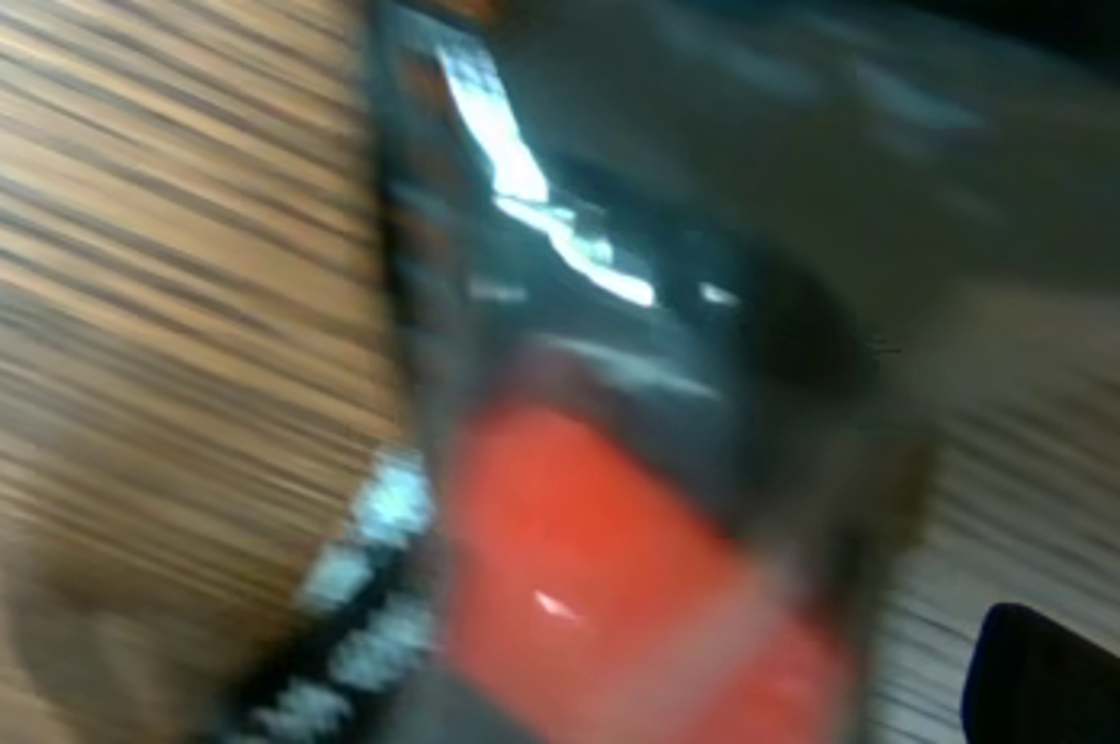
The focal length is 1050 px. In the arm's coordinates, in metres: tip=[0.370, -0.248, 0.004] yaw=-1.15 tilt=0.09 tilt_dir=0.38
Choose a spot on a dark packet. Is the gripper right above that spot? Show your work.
Dark packet: at (608, 456)
Going straight down, the gripper lands at: (438, 584)
Error right in the image ≈ 0.015 m
Error up in the image ≈ 0.021 m
Image right, in the arm's axes = (cos(yaw), sin(yaw)) = (cos(-1.15), sin(-1.15)) = (0.408, -0.913)
Image up, in the arm's axes = (-sin(yaw), cos(yaw)) = (0.913, 0.408)
Move = error right × image right + error up × image up = 0.015 × (0.408, -0.913) + 0.021 × (0.913, 0.408) = (0.025, -0.005) m
New position = tip + move = (0.370, -0.248) + (0.025, -0.005) = (0.395, -0.253) m
Length of the move = √(0.025² + (-0.005)²) = 0.025 m
Lined up (within 0.02 m)? 0.025 ≥ 0.02, so no
